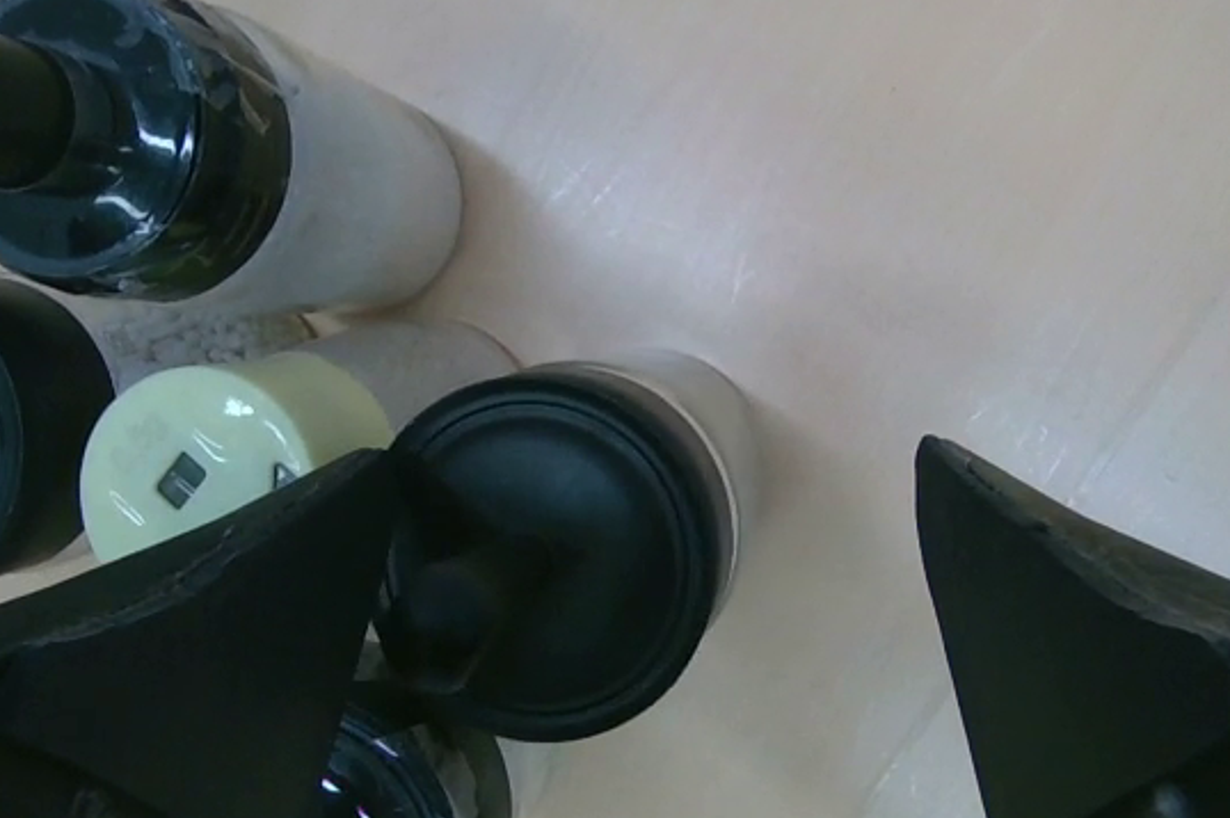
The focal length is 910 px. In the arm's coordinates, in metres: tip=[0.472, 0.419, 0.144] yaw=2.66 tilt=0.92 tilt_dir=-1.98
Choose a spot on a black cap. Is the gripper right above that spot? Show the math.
Black cap: pixel (574, 467)
Going straight down, the gripper lands at: (651, 463)
Offset right in the picture: about -0.012 m
Offset up in the picture: about 0.001 m
Picture right, in the arm's axes = (cos(yaw), sin(yaw)) = (cos(2.66), sin(2.66)) = (-0.886, 0.463)
Picture up, in the arm's axes = (-sin(yaw), cos(yaw)) = (-0.463, -0.886)
Move = offset right * picture right + offset up * picture up = -0.012 * (-0.886, 0.463) + 0.001 * (-0.463, -0.886) = (0.010, -0.006) m
New position = tip + move = (0.472, 0.419) + (0.010, -0.006) = (0.482, 0.413) m
Length of the move = sqrt(0.010^2 + (-0.006)^2) = 0.012 m
Lined up (within 0.02 m)? 0.012 < 0.02, so yes
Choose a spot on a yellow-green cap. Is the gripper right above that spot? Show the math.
Yellow-green cap: pixel (200, 442)
Going straight down, the gripper lands at: (651, 463)
Offset right in the picture: about -0.080 m
Offset up in the picture: about 0.003 m
Picture right, in the arm's axes = (cos(yaw), sin(yaw)) = (cos(2.66), sin(2.66)) = (-0.886, 0.463)
Picture up, in the arm's axes = (-sin(yaw), cos(yaw)) = (-0.463, -0.886)
Move = offset right * picture right + offset up * picture up = -0.080 * (-0.886, 0.463) + 0.003 * (-0.463, -0.886) = (0.069, -0.040) m
New position = tip + move = (0.472, 0.419) + (0.069, -0.040) = (0.541, 0.379) m
Length of the move = sqrt(0.069^2 + (-0.040)^2) = 0.080 m
Lined up (within 0.02 m)? 0.080 >= 0.02, so no
